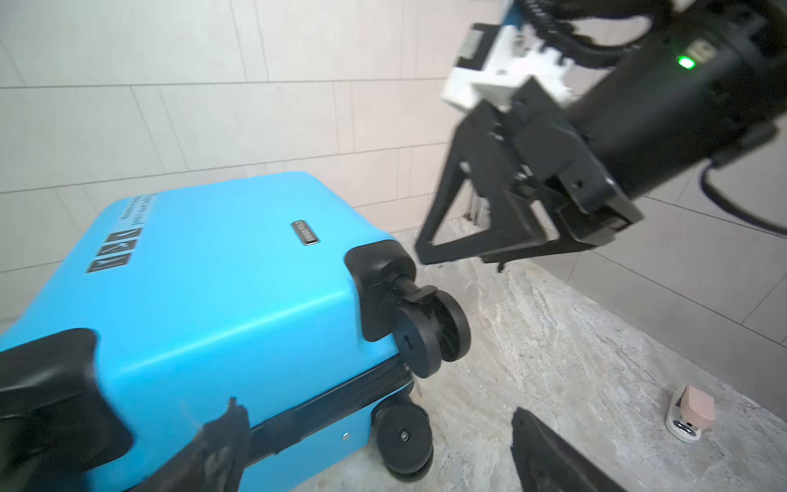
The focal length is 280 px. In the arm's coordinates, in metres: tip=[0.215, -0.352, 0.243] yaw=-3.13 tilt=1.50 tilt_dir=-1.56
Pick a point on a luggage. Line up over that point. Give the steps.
Luggage: at (204, 298)
Spot straight below the gripper: (378, 472)
Gap right in the image ≈ -0.125 m
Gap up in the image ≈ 0.103 m
Image right, in the arm's axes = (cos(yaw), sin(yaw)) = (cos(-3.13), sin(-3.13)) = (-1.000, -0.012)
Image up, in the arm's axes = (-sin(yaw), cos(yaw)) = (0.012, -1.000)
Move = gap right × image right + gap up × image up = -0.125 × (-1.000, -0.012) + 0.103 × (0.012, -1.000) = (0.126, -0.101) m
Target = tip + move = (0.215, -0.352) + (0.126, -0.101) = (0.341, -0.453) m
Distance to move = √(0.126² + (-0.101)²) = 0.161 m
Lined up to begin with (within 0.02 m)? 0.161 ≥ 0.02, so no
